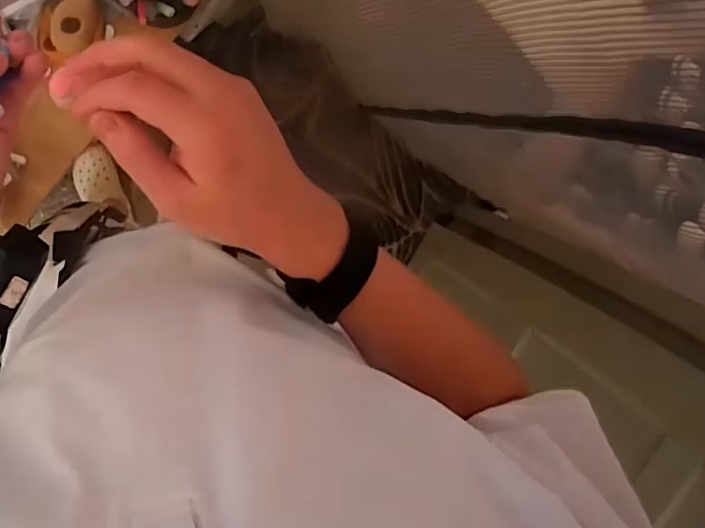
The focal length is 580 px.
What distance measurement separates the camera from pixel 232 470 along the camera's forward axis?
22.6 centimetres

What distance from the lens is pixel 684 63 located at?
142.5 cm

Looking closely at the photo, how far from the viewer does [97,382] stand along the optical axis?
0.267 metres

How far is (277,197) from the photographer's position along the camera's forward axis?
0.991 feet

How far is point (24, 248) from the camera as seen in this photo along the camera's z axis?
305 mm

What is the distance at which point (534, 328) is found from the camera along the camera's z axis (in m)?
1.059

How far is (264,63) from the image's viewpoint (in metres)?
1.353

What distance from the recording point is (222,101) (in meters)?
0.271

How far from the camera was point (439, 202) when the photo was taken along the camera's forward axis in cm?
154.1

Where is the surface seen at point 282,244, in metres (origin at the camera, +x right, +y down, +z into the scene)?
(-0.038, -0.011, 0.315)
